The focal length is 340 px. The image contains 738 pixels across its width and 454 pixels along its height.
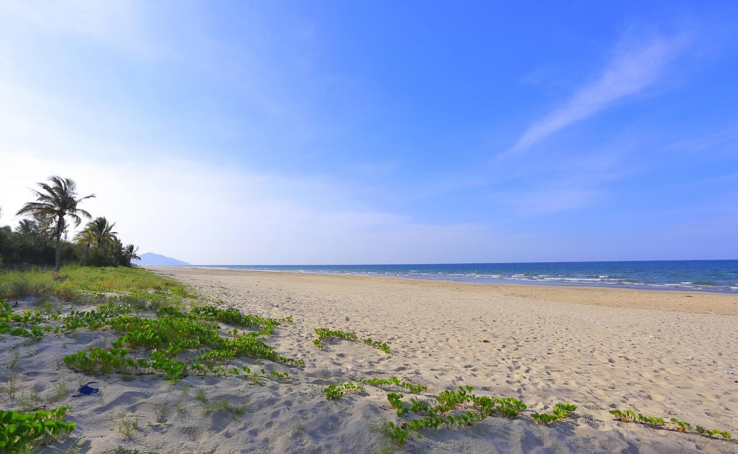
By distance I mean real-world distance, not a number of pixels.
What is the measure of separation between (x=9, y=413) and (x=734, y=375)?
1087 cm

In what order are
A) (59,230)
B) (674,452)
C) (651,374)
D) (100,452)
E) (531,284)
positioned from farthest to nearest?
(531,284)
(59,230)
(651,374)
(674,452)
(100,452)

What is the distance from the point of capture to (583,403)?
16.2ft

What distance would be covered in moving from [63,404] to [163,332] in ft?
7.07

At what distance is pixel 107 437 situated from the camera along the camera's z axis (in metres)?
2.74

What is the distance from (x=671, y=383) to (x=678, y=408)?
4.79 feet

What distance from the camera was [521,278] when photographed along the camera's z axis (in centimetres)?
4653

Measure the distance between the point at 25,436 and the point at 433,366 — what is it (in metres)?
5.48

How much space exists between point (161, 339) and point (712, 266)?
112m

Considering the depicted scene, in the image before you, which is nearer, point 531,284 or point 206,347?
point 206,347

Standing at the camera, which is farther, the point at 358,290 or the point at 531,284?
the point at 531,284

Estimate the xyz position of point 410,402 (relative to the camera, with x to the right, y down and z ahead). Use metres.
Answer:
(0.50, 2.12, 4.10)

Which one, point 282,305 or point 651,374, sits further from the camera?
point 282,305

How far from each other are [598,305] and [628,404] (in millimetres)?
15884

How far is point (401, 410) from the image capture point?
12.1 feet

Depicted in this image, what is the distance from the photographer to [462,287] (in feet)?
97.4

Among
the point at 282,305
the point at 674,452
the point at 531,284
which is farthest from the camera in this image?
the point at 531,284

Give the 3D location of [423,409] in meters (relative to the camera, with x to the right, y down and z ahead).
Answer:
(0.62, 2.05, 3.82)

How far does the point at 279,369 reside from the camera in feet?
16.6

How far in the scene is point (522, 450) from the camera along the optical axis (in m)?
3.26

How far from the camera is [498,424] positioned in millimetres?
3672

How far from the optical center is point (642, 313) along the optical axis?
15094 millimetres

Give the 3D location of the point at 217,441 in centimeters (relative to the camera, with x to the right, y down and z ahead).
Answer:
(-129, 183, 289)
